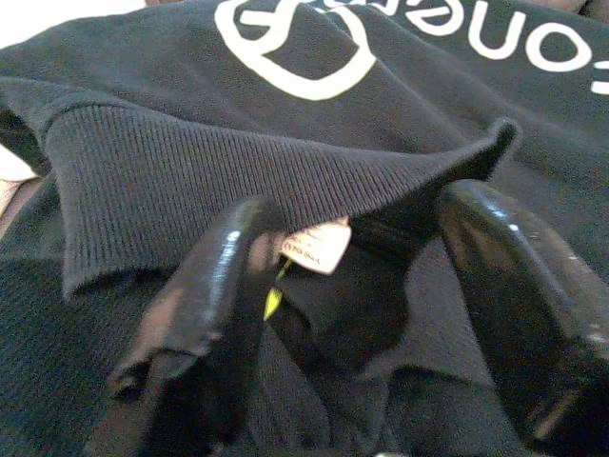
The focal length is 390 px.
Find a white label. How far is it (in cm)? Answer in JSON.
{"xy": [316, 248], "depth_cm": 10.8}
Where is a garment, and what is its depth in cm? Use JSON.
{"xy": [240, 116], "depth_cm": 13.8}
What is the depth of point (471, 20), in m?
0.179
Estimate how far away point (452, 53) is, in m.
0.174
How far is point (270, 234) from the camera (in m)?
0.087
